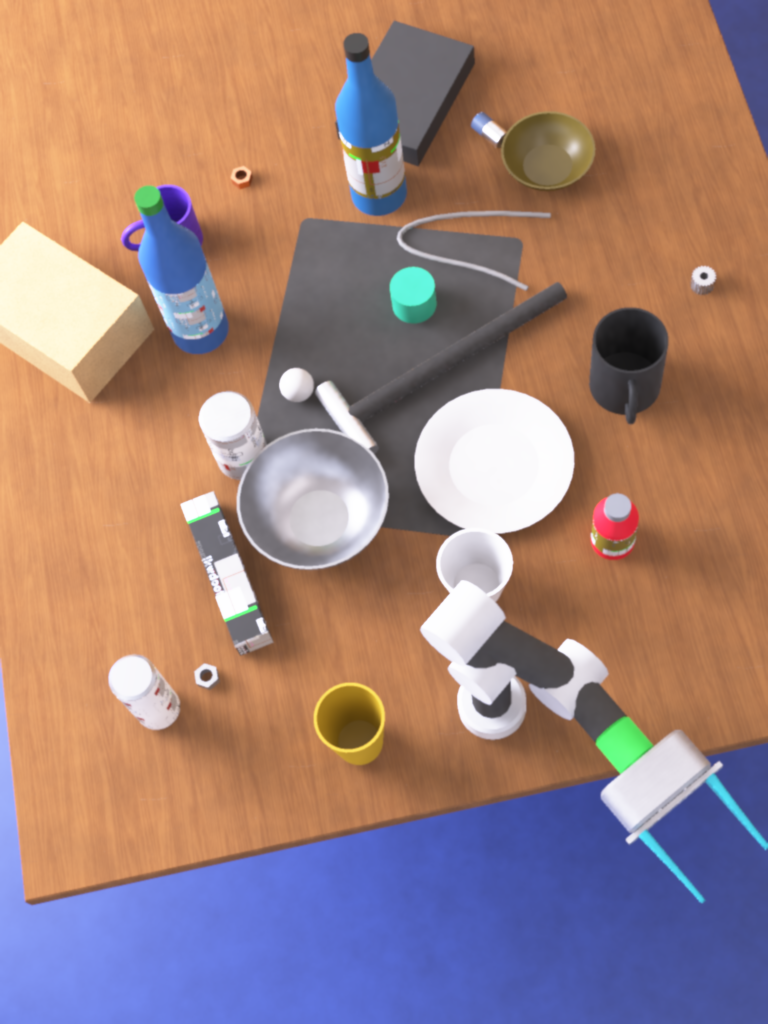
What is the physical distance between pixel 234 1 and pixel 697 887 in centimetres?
148.1

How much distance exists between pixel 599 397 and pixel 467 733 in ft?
1.490

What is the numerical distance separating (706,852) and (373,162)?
113.8cm

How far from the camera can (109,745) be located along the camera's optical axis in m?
1.761

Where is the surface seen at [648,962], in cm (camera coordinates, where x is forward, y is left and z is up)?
(220.0, -39.0, -66.4)

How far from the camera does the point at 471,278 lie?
1.965 m

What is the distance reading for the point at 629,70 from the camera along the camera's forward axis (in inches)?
81.62

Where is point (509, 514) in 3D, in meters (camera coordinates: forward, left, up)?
(1.818, -0.153, -0.003)

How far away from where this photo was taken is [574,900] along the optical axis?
2.244 metres

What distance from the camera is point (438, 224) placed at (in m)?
2.003

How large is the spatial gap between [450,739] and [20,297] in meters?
0.786

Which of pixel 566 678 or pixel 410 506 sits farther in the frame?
pixel 410 506

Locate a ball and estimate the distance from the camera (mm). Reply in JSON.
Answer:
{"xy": [296, 385], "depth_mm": 1880}

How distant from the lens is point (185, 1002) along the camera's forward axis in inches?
88.05

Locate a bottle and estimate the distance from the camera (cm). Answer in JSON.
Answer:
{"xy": [370, 134], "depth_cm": 185.4}

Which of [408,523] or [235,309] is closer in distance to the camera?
[408,523]

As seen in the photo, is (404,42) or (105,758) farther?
(404,42)

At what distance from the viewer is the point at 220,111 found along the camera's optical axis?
2.108 m

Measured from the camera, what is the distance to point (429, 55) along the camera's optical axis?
6.776 feet
